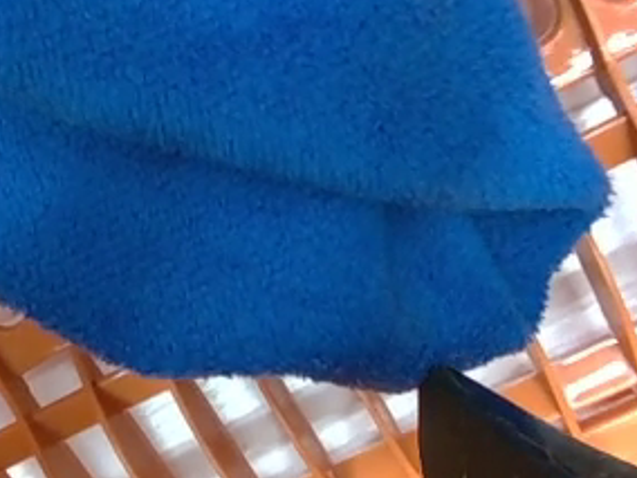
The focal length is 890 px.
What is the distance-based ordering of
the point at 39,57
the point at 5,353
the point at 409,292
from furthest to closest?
the point at 5,353 > the point at 409,292 > the point at 39,57

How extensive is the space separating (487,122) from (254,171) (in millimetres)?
33

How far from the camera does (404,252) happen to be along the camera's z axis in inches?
5.28

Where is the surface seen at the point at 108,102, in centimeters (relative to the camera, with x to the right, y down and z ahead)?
(-2.7, -1.8, 11.4)

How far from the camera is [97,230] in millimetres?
125

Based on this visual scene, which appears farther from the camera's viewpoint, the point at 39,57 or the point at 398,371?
the point at 398,371

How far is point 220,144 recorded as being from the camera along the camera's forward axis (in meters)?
0.118

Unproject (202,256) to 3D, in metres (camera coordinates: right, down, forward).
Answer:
(-0.017, 0.003, 0.128)

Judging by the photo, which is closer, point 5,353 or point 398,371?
point 398,371

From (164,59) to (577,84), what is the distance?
0.262ft

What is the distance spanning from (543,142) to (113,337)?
0.068 meters

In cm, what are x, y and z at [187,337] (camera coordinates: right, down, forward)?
(-2.0, 1.5, 13.1)

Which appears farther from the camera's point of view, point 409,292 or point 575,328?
point 575,328

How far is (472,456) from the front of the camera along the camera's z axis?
12.2 centimetres

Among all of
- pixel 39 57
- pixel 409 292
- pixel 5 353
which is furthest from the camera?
pixel 5 353

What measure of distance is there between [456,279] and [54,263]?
0.196 feet

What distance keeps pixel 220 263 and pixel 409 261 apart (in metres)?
0.028

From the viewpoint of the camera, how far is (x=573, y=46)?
6.27 inches

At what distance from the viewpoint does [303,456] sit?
18.4 centimetres

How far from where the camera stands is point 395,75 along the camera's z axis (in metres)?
0.122

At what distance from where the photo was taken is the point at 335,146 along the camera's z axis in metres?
0.122

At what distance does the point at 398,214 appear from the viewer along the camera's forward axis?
132 millimetres

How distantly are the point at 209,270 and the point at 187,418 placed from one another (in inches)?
2.41
